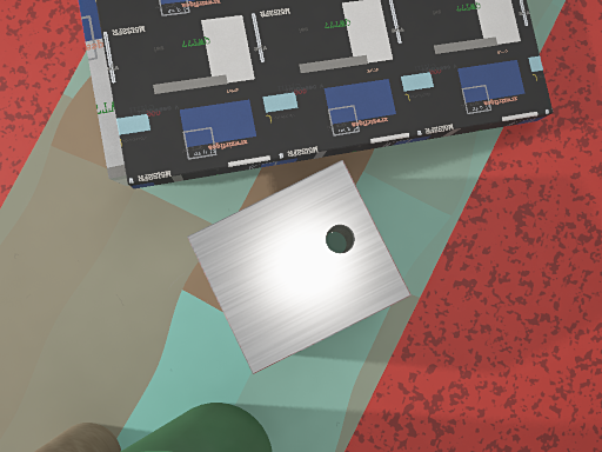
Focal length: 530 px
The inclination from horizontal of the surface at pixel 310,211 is 0°.
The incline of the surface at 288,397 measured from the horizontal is 0°.
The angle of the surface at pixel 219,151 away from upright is 81°.
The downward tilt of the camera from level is 86°.
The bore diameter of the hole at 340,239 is 1.3 cm.
